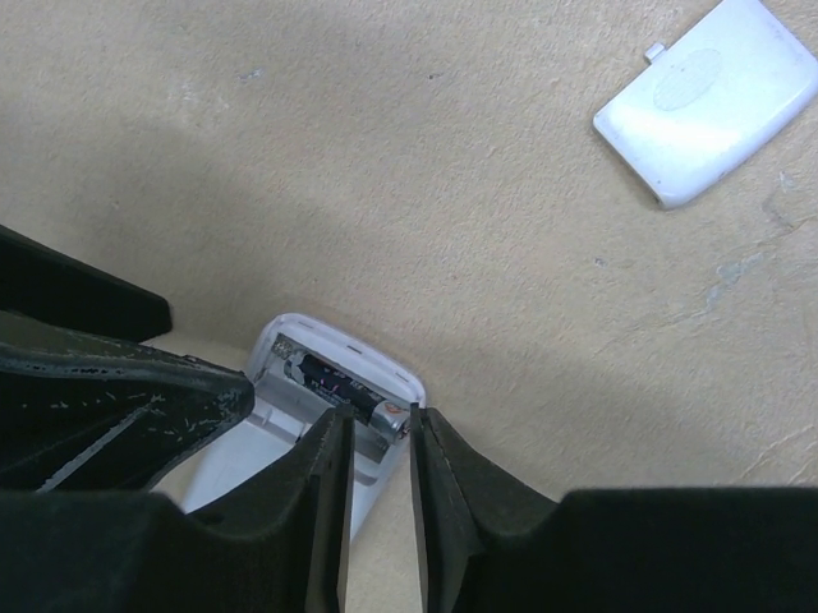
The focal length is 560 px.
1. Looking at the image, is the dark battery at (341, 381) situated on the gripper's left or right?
Left.
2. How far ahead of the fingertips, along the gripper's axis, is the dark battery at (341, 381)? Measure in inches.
0.5 inches.
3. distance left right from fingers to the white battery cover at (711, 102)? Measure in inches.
3.4 inches right.
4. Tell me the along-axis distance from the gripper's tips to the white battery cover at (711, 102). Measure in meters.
0.057 meters.
